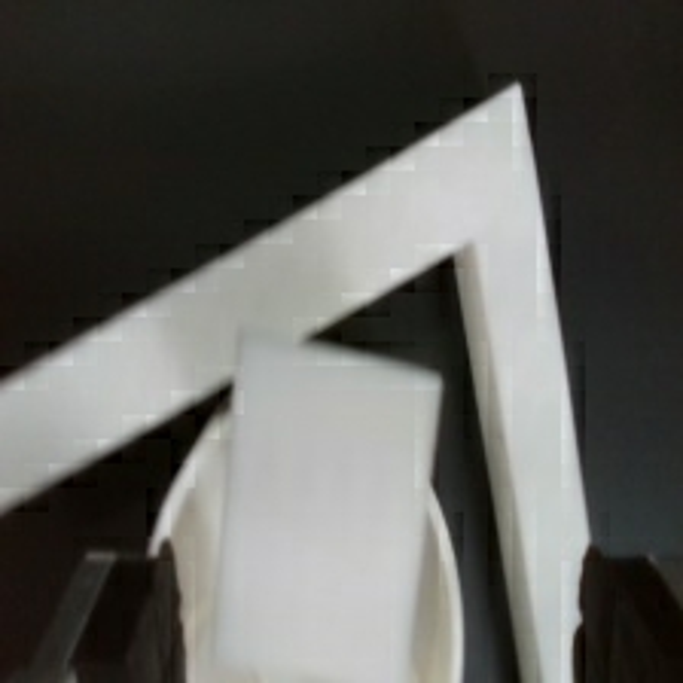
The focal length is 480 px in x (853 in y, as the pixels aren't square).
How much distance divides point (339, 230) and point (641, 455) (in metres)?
0.127

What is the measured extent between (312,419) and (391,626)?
25mm

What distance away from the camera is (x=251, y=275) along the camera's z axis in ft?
0.470

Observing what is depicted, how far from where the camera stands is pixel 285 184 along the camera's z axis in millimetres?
169

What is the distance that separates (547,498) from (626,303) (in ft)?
0.195

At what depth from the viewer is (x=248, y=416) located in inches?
3.44

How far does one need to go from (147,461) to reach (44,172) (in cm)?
6.6

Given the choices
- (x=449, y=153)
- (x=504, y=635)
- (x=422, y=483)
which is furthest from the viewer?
(x=504, y=635)

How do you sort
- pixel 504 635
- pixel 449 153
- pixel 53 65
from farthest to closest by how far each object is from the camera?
pixel 504 635
pixel 53 65
pixel 449 153

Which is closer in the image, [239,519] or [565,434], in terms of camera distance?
[239,519]

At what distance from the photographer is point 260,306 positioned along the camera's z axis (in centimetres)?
14.4

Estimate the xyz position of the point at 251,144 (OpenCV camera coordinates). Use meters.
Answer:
(-0.033, -0.037, 0.167)

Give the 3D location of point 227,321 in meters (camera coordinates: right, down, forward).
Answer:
(-0.036, -0.002, 0.144)

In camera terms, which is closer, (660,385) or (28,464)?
(28,464)

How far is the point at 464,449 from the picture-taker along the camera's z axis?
17.8 cm

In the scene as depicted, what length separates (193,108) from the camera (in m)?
0.166

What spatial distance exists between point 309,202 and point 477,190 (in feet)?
0.190

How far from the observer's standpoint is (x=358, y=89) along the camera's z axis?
167 mm

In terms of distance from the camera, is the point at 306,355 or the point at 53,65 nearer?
the point at 306,355

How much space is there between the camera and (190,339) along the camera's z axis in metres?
0.144

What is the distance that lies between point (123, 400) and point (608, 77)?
17.2 cm

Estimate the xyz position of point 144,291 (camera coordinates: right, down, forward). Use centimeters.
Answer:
(-7.1, -0.9, 17.0)

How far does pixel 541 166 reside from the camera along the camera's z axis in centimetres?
17.2
